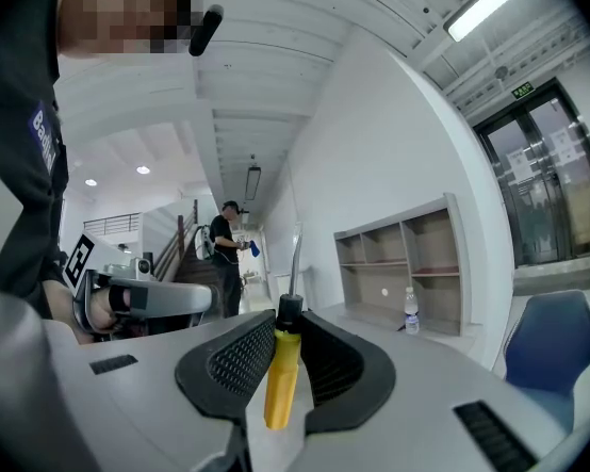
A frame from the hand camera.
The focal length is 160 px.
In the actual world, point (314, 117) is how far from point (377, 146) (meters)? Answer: 1.00 meters
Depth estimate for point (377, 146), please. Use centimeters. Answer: 90 centimeters
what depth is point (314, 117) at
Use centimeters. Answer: 152 centimeters
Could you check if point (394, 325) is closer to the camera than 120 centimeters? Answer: yes
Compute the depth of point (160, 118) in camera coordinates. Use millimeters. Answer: 1079 millimeters
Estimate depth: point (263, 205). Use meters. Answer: 4.21 meters
